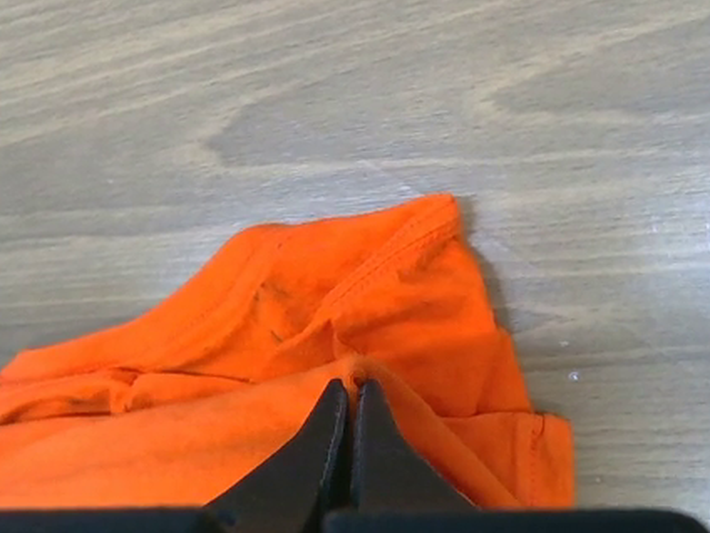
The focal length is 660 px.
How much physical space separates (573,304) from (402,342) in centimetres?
5.6

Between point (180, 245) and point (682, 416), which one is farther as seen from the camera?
point (180, 245)

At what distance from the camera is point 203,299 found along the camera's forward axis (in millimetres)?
244

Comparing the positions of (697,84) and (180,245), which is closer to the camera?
(697,84)

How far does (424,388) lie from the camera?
20.8 centimetres

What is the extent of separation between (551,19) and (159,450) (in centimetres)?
18.7

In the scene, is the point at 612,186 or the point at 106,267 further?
the point at 106,267

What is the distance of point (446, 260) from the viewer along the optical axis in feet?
0.700

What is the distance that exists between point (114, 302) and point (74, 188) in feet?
0.165

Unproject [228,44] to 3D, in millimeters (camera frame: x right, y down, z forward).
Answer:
(-47, -82, 251)

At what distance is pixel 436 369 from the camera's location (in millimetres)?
209

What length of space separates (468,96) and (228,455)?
0.138m

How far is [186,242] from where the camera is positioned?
25.8cm

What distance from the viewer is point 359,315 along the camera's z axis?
0.696 feet

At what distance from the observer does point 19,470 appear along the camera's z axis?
24.3cm

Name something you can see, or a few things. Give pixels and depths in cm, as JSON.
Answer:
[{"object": "orange t-shirt", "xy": [345, 280], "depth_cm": 21.9}]

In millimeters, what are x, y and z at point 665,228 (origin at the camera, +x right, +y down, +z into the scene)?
(96, -12, 199)

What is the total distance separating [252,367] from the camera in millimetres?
236
